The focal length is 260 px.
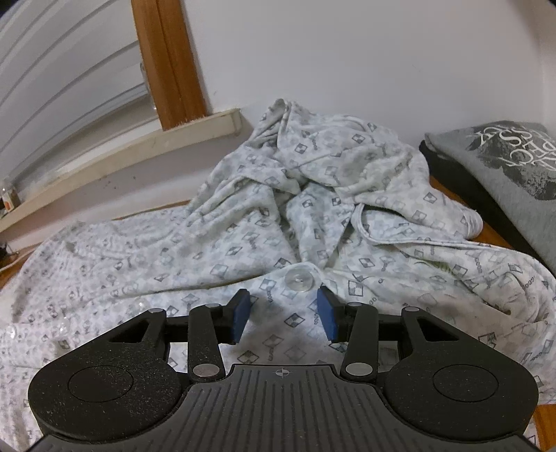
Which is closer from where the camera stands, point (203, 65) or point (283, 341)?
point (283, 341)

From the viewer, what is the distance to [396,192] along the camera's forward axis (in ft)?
0.616

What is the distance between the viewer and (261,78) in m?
0.285

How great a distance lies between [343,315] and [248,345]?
0.052m

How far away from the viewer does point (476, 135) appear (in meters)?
0.261

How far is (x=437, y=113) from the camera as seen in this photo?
295mm

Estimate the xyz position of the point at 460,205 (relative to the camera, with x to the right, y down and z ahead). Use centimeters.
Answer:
(14.4, -2.6, 17.1)

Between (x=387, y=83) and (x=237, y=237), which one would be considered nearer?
(x=237, y=237)

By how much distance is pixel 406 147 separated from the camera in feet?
0.687

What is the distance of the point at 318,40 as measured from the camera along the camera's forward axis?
0.256m

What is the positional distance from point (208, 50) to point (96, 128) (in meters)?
0.289

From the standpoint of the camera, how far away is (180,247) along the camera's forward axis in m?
0.201

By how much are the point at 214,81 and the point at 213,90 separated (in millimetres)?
12

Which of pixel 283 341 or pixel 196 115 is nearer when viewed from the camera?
pixel 283 341

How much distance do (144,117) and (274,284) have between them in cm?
42.7

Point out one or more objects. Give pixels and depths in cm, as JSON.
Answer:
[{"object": "white wall", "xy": [347, 62], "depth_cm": 27.1}]

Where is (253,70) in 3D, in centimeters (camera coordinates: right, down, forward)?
(-3.7, -21.5, 27.8)

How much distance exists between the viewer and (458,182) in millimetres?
232
